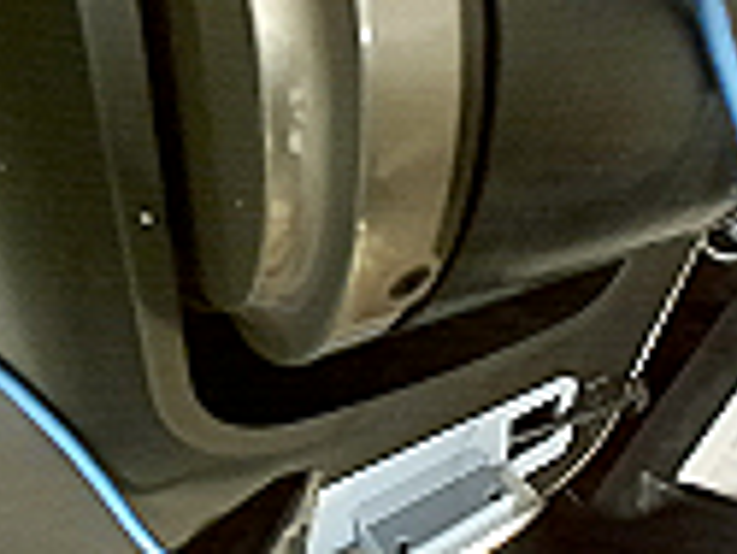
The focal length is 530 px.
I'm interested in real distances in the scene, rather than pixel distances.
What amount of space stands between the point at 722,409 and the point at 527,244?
959 mm

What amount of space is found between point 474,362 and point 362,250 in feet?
0.438

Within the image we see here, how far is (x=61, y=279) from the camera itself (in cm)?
13.0

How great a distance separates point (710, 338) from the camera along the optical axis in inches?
35.53

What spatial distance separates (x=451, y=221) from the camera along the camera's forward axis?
85 millimetres

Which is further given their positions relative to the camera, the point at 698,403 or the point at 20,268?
the point at 698,403

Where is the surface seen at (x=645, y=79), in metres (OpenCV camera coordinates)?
(0.050, -0.036, 0.096)

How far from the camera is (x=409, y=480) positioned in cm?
23.7

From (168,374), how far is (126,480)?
52 mm

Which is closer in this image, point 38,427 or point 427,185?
point 427,185

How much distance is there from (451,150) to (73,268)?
9.9 cm

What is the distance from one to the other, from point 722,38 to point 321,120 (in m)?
0.080

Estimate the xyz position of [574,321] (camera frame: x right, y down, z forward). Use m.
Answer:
(0.090, 0.019, 0.228)

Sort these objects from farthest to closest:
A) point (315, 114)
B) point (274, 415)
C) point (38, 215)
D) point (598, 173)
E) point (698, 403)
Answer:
point (698, 403) > point (274, 415) > point (38, 215) > point (598, 173) > point (315, 114)

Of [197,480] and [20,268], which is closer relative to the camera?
[20,268]

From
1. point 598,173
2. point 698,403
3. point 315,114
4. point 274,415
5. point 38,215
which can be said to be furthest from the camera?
point 698,403

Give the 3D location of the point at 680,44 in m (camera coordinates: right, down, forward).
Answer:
(0.058, -0.044, 0.099)

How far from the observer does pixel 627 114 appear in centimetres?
9.6

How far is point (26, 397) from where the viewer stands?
13.7 centimetres

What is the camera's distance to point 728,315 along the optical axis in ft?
2.951

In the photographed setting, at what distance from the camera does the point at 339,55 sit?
2.72 inches

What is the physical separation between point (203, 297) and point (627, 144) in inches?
4.02

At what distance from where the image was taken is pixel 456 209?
0.085 metres
